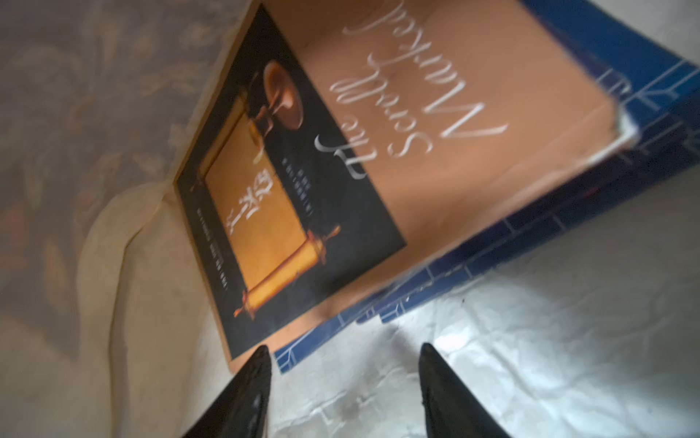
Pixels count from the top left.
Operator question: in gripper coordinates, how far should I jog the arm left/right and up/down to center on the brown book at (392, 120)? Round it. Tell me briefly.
Shift 0.02 m right and 0.08 m up.
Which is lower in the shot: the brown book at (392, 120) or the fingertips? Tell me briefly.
In the shot, the fingertips appear lower than the brown book at (392, 120).
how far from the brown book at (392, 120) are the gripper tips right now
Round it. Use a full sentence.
From the end effector fingertips to the brown book at (392, 120) it is 0.09 m.
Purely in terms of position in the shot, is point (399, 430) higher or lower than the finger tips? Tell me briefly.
Point (399, 430) is lower in the shot.
